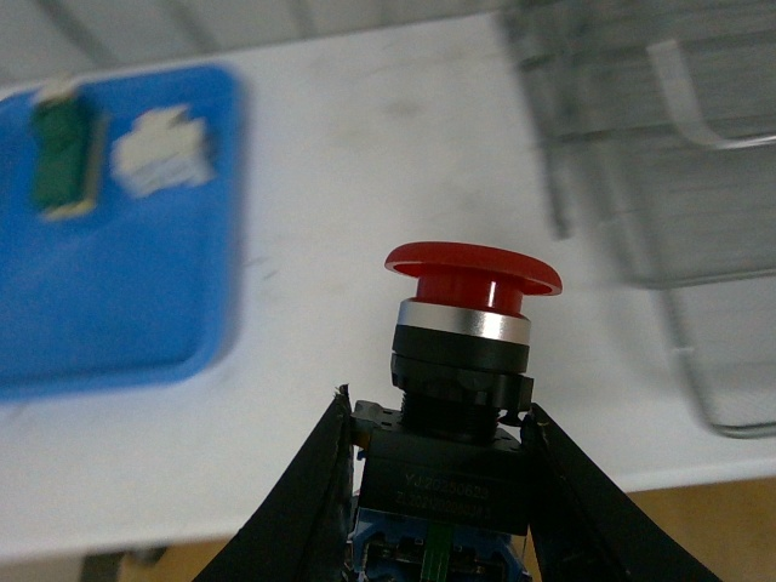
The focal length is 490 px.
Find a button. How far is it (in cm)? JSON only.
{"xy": [468, 298], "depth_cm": 8.7}
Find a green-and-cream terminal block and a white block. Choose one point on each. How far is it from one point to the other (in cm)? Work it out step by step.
Green-and-cream terminal block: at (60, 158), depth ≈ 44.0 cm
White block: at (164, 153), depth ≈ 41.3 cm
Difference across the image ≈ 10.9 cm
Depth difference = 44.0 - 41.3 = 2.7 cm
Total distance = √(difference across the image² + depth difference²) = √(10.9² + 2.7²) = 11.2 cm
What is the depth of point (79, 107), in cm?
46.4
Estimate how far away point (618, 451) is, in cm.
32.0
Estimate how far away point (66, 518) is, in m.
0.331
